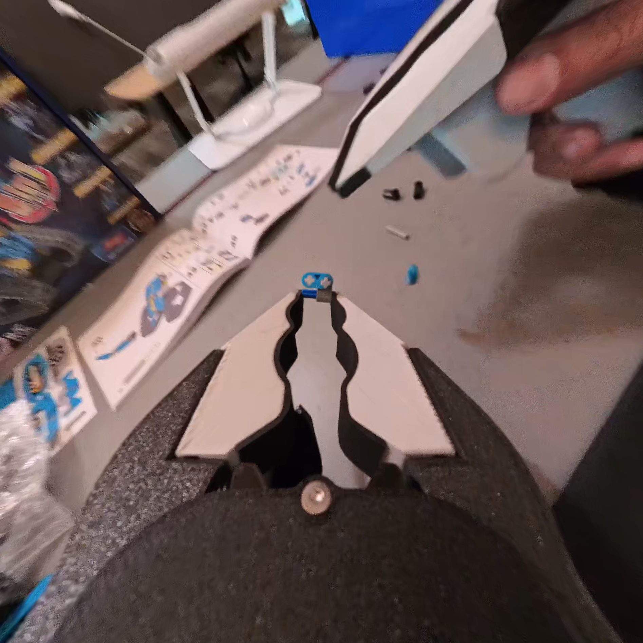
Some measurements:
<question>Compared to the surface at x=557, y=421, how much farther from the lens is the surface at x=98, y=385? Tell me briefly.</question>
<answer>By about 12.7 centimetres.</answer>
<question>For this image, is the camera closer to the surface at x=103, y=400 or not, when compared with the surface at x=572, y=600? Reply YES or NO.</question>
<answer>NO</answer>
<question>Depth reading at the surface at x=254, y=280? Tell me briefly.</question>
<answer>27.2 centimetres, roughly.</answer>
